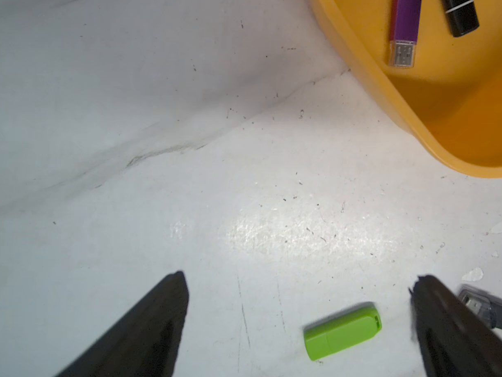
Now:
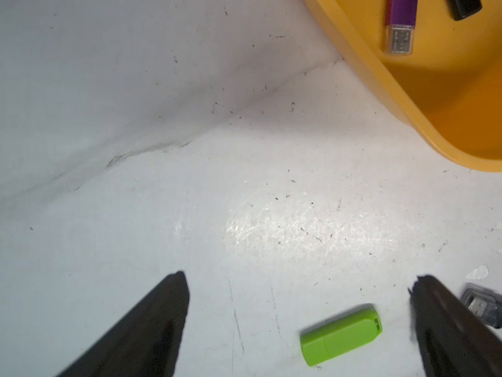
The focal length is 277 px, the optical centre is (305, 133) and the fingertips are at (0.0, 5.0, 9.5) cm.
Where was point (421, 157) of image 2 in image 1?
[421, 163]
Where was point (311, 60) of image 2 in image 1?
[319, 70]
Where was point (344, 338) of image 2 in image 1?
[345, 334]
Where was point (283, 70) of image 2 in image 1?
[293, 79]
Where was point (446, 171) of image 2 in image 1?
[444, 176]
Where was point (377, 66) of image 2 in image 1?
[380, 77]
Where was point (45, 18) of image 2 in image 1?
[75, 27]
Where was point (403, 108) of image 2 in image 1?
[404, 117]
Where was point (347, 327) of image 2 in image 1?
[348, 324]
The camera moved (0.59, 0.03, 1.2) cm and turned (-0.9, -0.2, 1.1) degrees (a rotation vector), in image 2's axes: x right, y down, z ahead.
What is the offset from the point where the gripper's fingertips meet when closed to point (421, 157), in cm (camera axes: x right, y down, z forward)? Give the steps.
Match in image 1: (421, 163)
Lens distortion: small
Corrected for the turn = (421, 163) rotated by (0.9, 0.2, -1.1) degrees = (422, 156)
Shift in x = 422 - 421 = 1 px, too small to triangulate
Depth by eye ≈ 18.9 cm
Right of the camera ≈ 8.0 cm
Down from the camera ≈ 1.5 cm
Offset = (right, down, depth) - fingertips = (8.0, 1.5, 18.9) - (0.0, 5.0, 9.5) = (8.0, -3.5, 9.4) cm
Between the fingers? no
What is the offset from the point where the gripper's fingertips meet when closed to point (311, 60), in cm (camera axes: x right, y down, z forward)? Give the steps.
Match in image 1: (319, 70)
Lens distortion: small
Corrected for the turn = (319, 70) rotated by (0.9, 0.2, -1.1) degrees = (319, 65)
Shift in x = 319 - 311 = 8 px, too small to triangulate
Depth by eye ≈ 17.0 cm
Right of the camera ≈ 0.3 cm
Down from the camera ≈ -4.2 cm
Offset = (right, down, depth) - fingertips = (0.3, -4.2, 17.0) - (0.0, 5.0, 9.5) = (0.3, -9.2, 7.5) cm
Between the fingers? no
